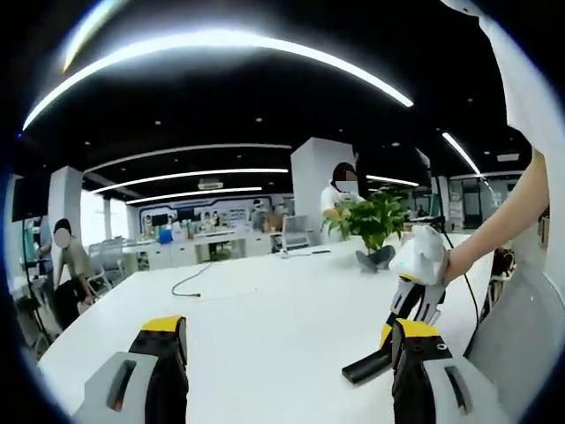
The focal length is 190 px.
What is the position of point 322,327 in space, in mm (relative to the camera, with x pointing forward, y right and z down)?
(361, 62, 209)

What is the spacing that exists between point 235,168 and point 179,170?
1.50 m

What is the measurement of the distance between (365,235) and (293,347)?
0.58 meters

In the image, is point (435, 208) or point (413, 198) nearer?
point (435, 208)

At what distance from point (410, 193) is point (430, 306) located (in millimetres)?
5458

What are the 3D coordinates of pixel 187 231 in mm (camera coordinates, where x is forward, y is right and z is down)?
(3094, -1981, 37)

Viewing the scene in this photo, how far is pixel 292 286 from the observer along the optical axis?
2.057ft

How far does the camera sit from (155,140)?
2411 millimetres

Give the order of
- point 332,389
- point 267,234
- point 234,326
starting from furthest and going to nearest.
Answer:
point 267,234
point 234,326
point 332,389

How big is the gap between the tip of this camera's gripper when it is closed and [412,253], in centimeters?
18.1

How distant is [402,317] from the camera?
24.5 cm

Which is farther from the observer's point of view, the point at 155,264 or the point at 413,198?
the point at 413,198

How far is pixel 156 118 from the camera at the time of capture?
6.022 ft

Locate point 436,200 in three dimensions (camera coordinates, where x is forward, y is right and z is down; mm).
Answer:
(1435, 1407, -285)

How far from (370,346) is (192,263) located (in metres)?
2.55

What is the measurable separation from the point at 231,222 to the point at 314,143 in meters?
2.91

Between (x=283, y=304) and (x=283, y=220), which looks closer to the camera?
(x=283, y=304)

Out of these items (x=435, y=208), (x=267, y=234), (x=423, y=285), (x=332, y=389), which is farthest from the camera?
(x=267, y=234)

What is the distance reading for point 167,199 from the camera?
4.36m

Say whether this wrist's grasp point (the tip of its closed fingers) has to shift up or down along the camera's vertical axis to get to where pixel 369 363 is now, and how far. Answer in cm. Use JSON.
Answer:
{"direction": "down", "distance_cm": 14.6}

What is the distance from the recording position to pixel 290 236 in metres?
2.92

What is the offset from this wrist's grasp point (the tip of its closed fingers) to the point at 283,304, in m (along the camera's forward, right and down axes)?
(0.372, -0.025, 0.158)

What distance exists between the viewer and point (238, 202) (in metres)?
4.78

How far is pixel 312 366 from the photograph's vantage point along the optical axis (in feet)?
0.80

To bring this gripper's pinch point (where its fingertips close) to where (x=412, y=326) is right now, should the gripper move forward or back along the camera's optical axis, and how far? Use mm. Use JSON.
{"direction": "back", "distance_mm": 42}

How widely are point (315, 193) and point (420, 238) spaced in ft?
10.54

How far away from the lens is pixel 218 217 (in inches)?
181.68
